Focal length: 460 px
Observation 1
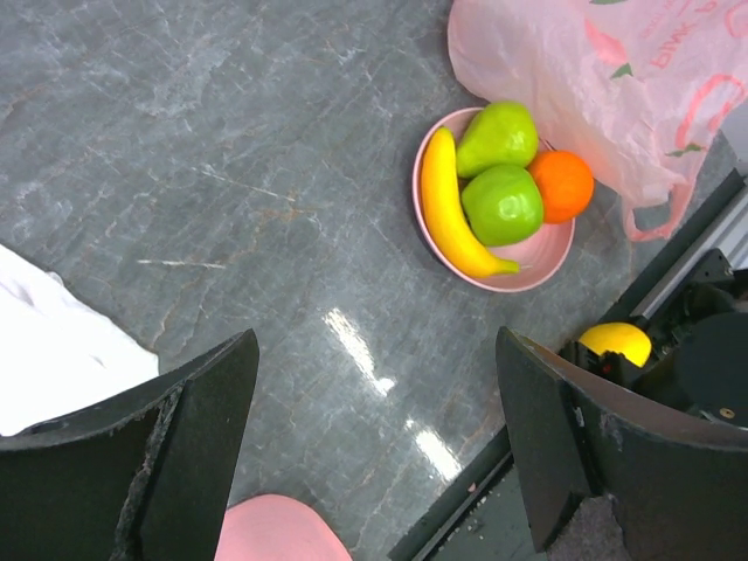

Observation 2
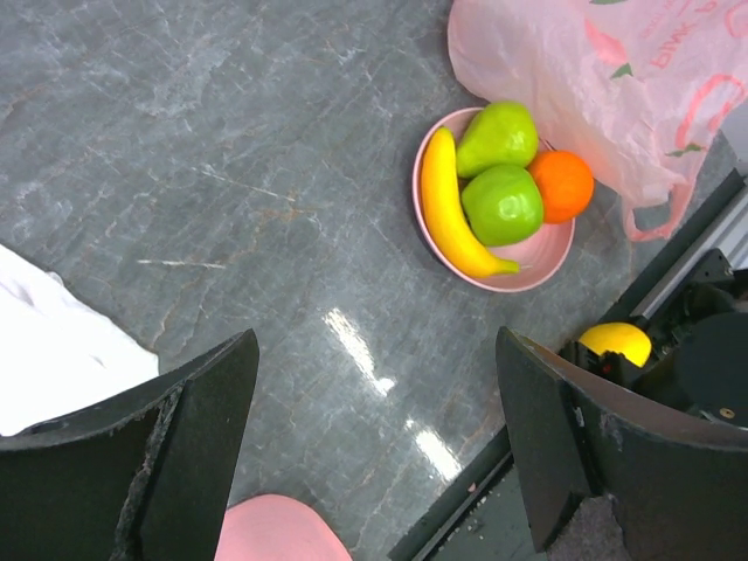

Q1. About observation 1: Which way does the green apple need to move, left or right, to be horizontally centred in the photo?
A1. left

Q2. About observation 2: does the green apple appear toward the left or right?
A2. right

